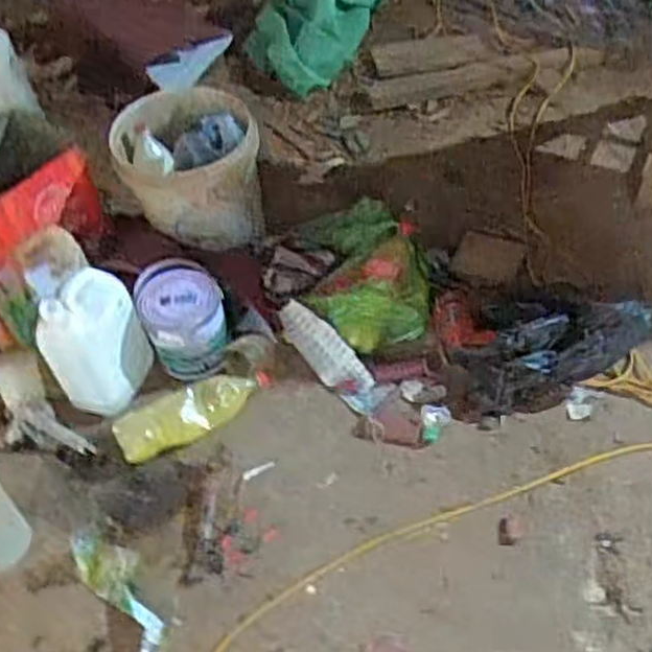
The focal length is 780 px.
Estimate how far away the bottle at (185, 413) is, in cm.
161.7
